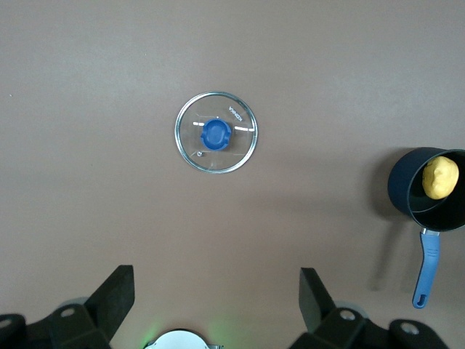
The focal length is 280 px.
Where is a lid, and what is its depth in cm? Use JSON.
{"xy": [216, 132], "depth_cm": 53.7}
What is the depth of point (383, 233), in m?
0.656
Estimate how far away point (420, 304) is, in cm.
62.9
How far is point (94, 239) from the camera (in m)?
0.637
